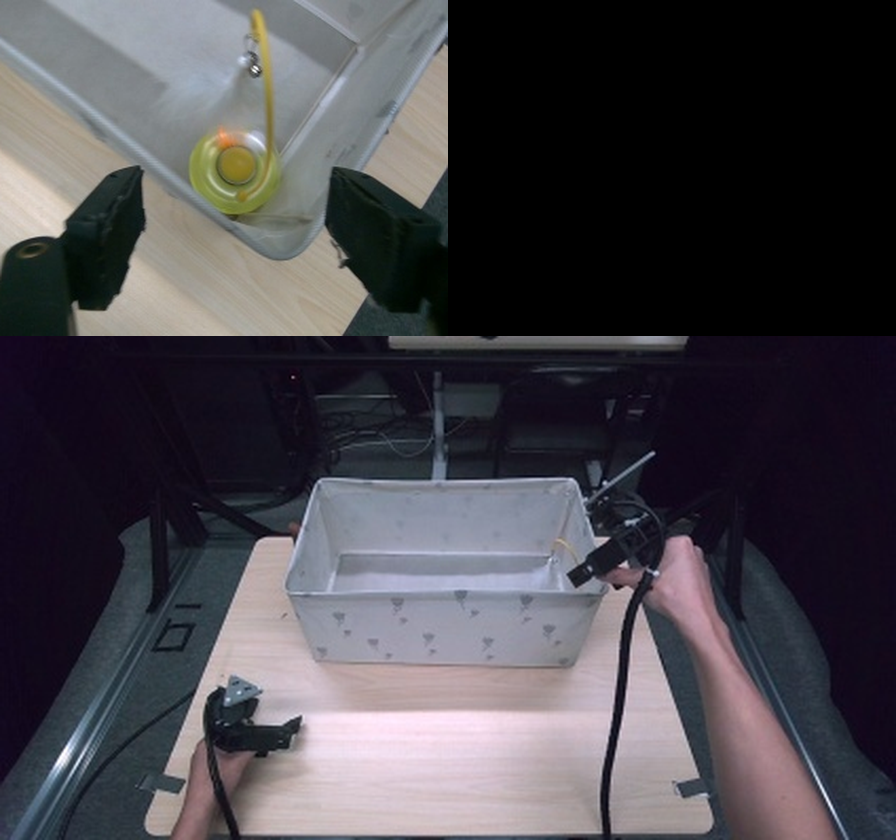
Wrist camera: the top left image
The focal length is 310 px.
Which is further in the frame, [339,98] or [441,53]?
[441,53]

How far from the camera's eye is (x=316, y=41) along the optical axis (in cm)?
36.7

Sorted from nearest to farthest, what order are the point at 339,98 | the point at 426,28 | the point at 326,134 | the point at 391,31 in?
the point at 426,28, the point at 326,134, the point at 391,31, the point at 339,98

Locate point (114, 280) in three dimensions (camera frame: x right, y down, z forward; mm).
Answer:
(-28, 28, 75)

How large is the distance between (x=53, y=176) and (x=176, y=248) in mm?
159

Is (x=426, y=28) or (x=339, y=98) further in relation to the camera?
(x=339, y=98)

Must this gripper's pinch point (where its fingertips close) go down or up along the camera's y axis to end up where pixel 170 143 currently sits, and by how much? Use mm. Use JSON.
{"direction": "up", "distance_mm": 34}

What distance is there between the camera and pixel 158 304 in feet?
1.041

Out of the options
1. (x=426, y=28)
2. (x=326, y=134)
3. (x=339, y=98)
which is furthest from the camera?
(x=339, y=98)

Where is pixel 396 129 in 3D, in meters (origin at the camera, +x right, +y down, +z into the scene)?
(0.200, -0.045, 0.361)

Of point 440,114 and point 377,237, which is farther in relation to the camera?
point 440,114

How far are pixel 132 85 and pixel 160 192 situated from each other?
0.420 feet

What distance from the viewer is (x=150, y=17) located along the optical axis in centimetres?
36.1

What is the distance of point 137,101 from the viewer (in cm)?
34.6

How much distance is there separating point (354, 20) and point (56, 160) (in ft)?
1.218

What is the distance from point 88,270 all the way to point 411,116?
396mm

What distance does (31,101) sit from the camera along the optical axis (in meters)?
0.341

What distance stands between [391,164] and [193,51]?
26.2 centimetres

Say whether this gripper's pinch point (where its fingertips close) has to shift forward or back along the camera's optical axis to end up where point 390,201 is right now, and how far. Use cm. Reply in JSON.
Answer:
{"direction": "back", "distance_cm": 3.4}

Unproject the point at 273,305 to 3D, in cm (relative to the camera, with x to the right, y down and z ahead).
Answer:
(5.2, 14.6, 32.4)

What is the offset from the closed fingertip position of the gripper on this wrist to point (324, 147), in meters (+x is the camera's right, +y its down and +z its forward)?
(0.072, -0.022, 0.119)

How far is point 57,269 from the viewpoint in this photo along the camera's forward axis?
0.192 feet

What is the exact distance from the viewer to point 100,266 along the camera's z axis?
0.223 feet

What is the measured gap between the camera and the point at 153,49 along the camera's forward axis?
0.355m

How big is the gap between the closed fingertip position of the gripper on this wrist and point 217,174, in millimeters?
182

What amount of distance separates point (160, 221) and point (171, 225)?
0.013 meters

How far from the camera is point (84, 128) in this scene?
1.118 feet
